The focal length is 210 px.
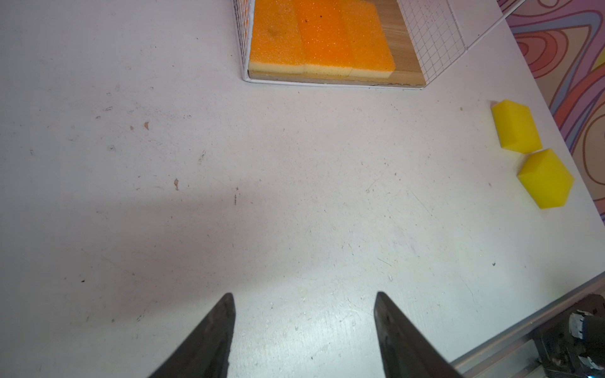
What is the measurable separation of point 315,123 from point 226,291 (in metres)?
0.20

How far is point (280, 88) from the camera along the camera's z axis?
27.4cm

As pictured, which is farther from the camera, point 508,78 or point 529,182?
point 508,78

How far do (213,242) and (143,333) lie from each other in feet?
0.27

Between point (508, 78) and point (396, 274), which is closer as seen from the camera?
point (396, 274)

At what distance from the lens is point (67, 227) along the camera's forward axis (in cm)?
17.2

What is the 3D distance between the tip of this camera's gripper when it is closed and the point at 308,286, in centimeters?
13.6

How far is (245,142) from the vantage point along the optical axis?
240mm

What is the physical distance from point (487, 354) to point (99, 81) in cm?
53.2

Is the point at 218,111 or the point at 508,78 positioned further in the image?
the point at 508,78

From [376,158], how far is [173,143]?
24.6 cm

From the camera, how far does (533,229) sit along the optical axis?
1.196ft

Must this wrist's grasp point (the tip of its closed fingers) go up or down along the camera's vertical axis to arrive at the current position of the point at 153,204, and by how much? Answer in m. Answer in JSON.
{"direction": "up", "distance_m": 0.035}

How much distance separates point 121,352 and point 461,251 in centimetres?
39.0

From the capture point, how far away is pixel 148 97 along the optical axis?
21.9 centimetres

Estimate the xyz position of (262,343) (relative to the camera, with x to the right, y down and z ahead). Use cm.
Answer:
(-3.8, 13.6, 19.4)

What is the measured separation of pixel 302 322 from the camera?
21.0 centimetres

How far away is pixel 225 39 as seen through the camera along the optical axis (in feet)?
0.88

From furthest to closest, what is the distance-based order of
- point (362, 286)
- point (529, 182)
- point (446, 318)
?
1. point (529, 182)
2. point (446, 318)
3. point (362, 286)

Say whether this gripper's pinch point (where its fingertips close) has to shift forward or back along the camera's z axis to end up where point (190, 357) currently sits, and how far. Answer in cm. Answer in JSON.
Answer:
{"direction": "back", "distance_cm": 3.3}

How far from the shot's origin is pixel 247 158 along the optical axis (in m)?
0.24

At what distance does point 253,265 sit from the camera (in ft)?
0.69

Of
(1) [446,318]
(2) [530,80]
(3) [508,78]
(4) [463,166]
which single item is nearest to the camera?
(1) [446,318]

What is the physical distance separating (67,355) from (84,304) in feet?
0.10

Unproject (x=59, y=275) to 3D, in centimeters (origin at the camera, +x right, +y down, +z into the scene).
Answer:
(-19.0, 6.5, 16.4)

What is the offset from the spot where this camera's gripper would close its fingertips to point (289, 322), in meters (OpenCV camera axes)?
(-0.013, 0.074, 0.112)

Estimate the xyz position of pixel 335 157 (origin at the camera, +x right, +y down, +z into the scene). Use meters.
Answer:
(0.041, -0.034, 0.273)
